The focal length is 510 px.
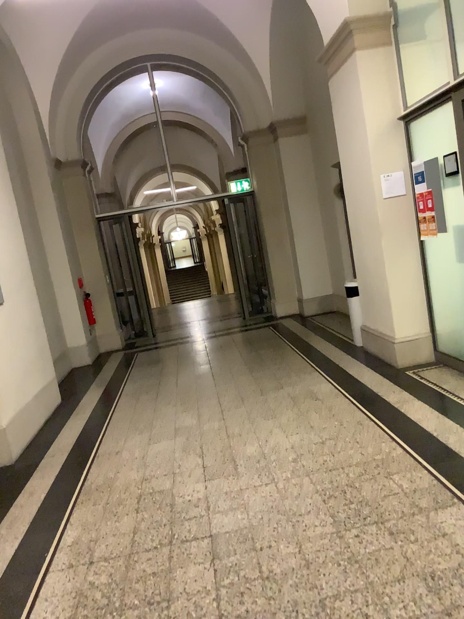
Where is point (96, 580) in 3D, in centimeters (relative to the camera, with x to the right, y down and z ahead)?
(-61, 127, 235)

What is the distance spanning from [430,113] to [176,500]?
333 cm

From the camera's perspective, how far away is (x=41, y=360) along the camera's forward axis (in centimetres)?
498

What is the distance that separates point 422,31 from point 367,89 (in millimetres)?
610

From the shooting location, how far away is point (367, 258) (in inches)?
192

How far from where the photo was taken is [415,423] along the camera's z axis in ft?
11.2

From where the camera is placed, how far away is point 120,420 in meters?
4.51

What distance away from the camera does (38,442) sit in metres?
4.29

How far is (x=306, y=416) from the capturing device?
390 cm

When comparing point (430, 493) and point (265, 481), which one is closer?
point (430, 493)

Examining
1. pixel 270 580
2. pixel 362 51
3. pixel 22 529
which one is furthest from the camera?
pixel 362 51

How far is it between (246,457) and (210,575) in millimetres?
1153

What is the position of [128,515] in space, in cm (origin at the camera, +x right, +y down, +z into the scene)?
(-58, 119, 289)

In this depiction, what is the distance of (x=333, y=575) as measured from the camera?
2.10 meters

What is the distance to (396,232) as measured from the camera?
4574mm

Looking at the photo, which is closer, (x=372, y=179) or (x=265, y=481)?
(x=265, y=481)

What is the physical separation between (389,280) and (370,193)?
0.80 m

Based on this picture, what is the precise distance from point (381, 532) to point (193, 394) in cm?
284

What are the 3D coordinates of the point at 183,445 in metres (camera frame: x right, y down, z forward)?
(-0.34, 1.04, 3.75)

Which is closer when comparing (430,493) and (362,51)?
(430,493)

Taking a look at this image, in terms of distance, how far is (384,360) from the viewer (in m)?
4.95

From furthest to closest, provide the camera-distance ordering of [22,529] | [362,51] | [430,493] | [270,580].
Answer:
[362,51] > [22,529] > [430,493] > [270,580]

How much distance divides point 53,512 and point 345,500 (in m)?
1.72
